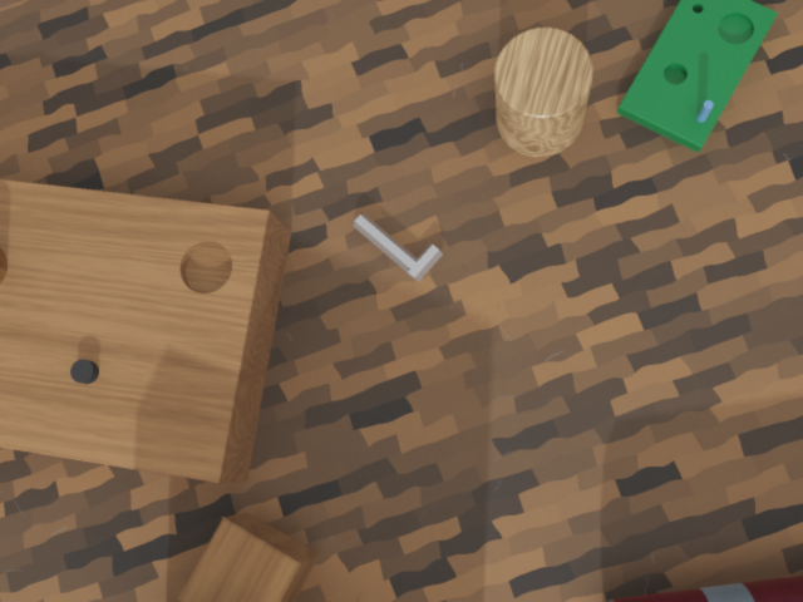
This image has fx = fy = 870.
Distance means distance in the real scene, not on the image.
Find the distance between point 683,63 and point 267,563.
30.8 centimeters.

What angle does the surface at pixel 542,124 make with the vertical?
0 deg.

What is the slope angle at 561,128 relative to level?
90 deg.

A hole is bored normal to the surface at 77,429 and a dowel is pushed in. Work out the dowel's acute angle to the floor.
90 deg.

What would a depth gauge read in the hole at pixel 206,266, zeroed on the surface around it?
0.7 centimeters.

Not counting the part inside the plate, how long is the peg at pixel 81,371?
0.6 centimeters.

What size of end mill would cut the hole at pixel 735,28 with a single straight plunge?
1.7 centimeters.

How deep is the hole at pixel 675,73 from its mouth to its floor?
0.6 centimeters.

